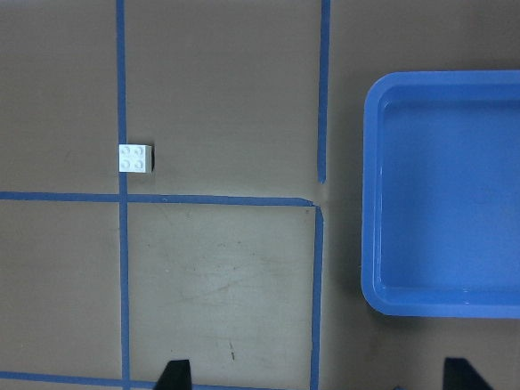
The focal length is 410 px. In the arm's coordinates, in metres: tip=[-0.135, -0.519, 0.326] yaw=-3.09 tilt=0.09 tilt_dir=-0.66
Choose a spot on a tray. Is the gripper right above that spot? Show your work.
Tray: at (466, 196)
Where the gripper would land: (319, 247)
Gap right in the image ≈ 0.169 m
Gap up in the image ≈ 0.057 m
Image right, in the arm's axes = (cos(yaw), sin(yaw)) = (cos(-3.09), sin(-3.09)) = (-0.999, -0.052)
Image up, in the arm's axes = (-sin(yaw), cos(yaw)) = (0.052, -0.999)
Move = gap right × image right + gap up × image up = 0.169 × (-0.999, -0.052) + 0.057 × (0.052, -0.999) = (-0.166, -0.066) m
Goal = tip + move = (-0.135, -0.519) + (-0.166, -0.066) = (-0.301, -0.585) m
Distance to move = √((-0.166)² + (-0.066)²) = 0.179 m
Lined up (within 0.02 m)? 0.179 ≥ 0.02, so no
